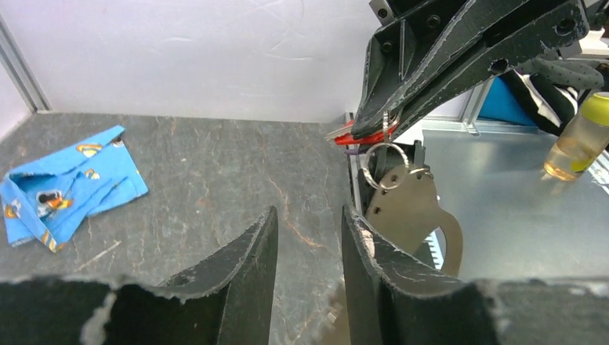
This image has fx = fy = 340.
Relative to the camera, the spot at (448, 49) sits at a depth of 6.4in.
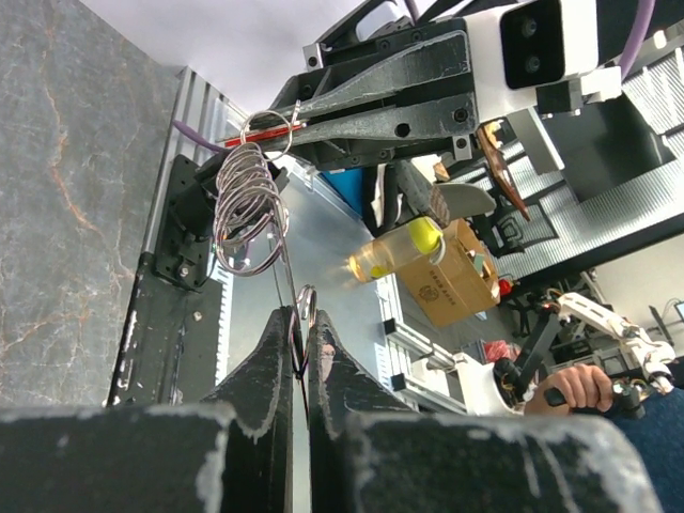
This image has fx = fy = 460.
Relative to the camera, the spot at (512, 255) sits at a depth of 162.9in.
